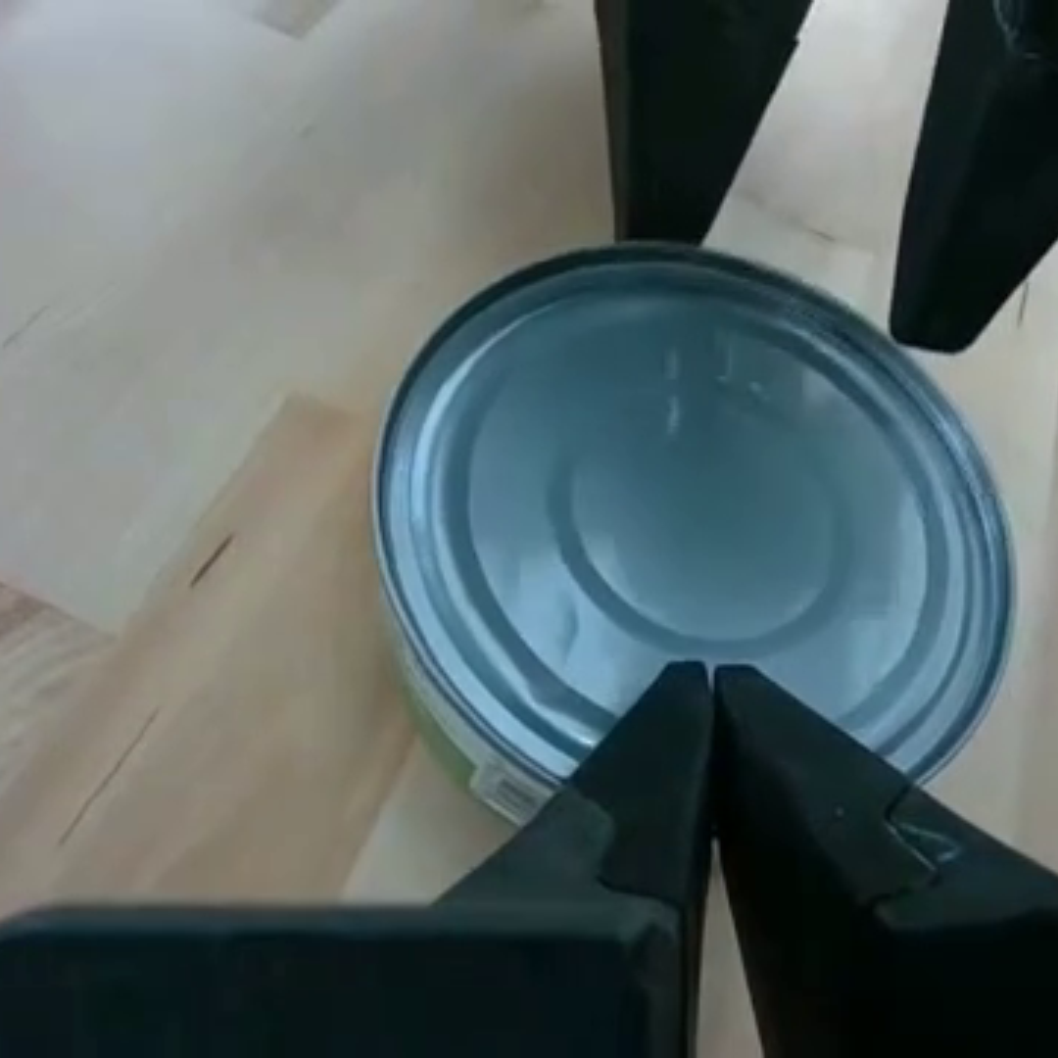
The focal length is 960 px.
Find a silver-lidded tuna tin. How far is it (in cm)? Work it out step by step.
Pixel: (683, 483)
Opposite edges: (380, 550), (994, 491)
Size in pixels = sqrt((994 - 380)^2 + (550 - 491)^2) = 617 px
Actual size: about 7.3 cm
Depth = focal length * actual size / size in pixels = 960 * 7.3 / 617 = 11.4 cm
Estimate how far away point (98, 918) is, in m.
0.035
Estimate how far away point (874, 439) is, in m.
0.116
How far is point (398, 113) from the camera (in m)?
0.160
